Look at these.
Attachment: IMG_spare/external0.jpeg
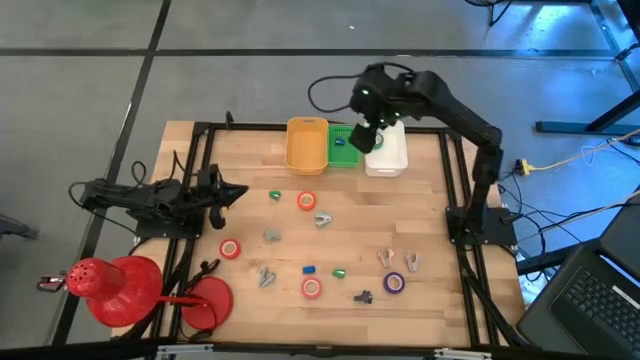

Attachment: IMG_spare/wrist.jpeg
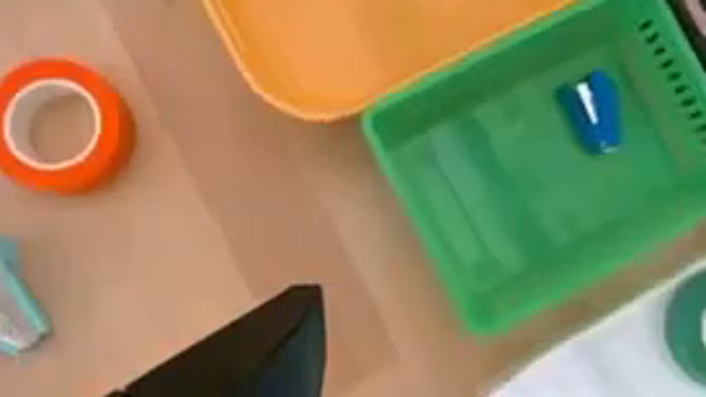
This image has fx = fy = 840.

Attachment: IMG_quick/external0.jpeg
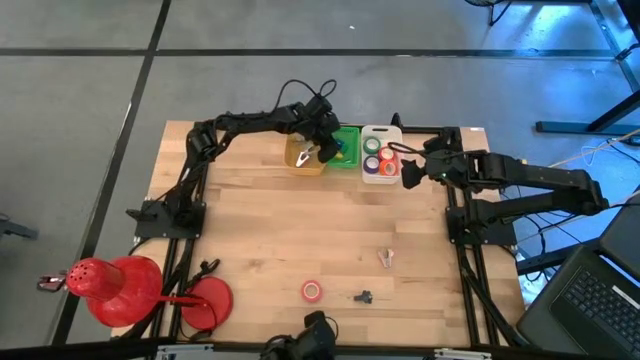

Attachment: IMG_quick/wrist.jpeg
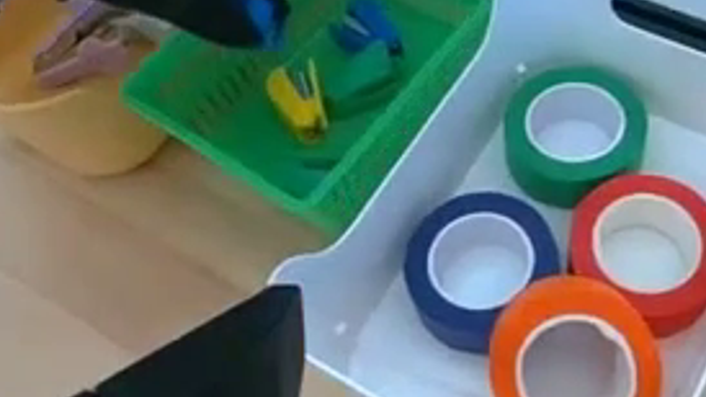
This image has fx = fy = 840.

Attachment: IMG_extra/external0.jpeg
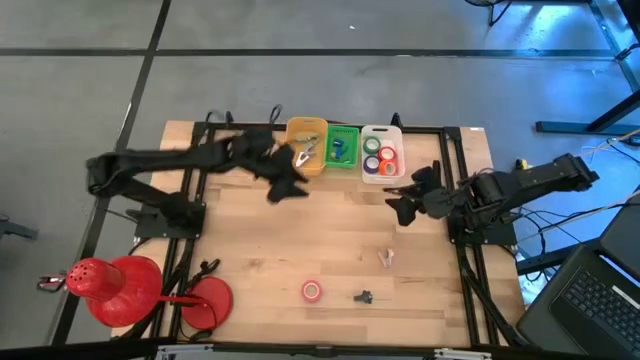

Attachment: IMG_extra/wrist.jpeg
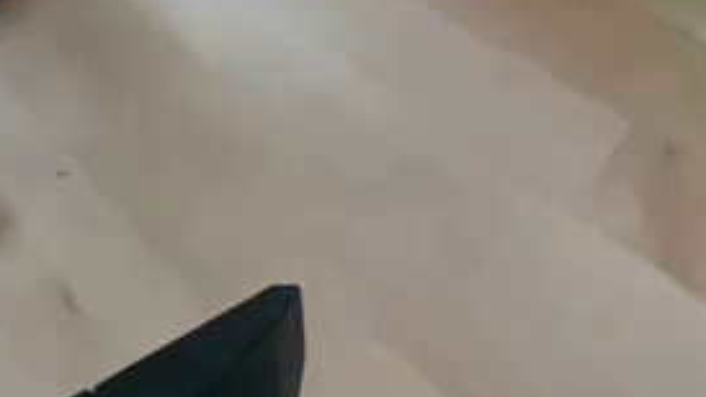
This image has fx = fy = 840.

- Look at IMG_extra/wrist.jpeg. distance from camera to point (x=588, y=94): 0.363 m.
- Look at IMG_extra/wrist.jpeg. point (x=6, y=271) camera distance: 0.507 m.
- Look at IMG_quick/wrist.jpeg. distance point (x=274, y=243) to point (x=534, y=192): 0.120 m.
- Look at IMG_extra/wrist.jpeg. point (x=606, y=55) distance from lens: 0.366 m.
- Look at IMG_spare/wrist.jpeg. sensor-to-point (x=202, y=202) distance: 0.422 m.
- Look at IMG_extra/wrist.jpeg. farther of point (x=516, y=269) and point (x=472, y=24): Point (x=472, y=24).
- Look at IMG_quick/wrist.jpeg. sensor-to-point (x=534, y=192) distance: 0.354 m.
